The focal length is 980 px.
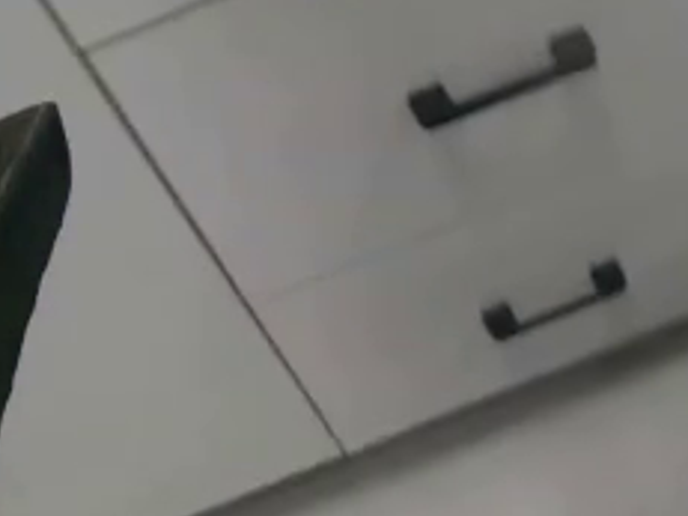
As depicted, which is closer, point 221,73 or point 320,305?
point 221,73

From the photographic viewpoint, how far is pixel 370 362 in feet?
2.327

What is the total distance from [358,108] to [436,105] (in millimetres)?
42

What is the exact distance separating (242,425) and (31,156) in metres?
0.623

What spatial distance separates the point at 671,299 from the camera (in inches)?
30.61

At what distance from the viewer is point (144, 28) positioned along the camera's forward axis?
45.1 centimetres

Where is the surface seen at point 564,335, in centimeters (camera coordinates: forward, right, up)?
(76.6, 17.2, -6.0)

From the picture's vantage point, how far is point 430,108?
0.527 m

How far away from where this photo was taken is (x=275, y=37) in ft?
1.566

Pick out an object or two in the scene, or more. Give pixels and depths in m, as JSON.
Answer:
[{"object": "drawers", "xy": [513, 76], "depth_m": 0.543}]

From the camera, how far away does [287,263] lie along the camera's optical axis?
0.605 metres

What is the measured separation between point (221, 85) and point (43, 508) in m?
0.394

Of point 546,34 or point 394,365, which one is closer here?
point 546,34

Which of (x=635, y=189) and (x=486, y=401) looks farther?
(x=486, y=401)

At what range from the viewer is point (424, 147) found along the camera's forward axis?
1.851 feet

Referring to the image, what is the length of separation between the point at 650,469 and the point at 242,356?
15.09 inches

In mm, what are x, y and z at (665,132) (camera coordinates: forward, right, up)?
(623, 208, 82)

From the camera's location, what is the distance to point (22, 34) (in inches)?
17.17
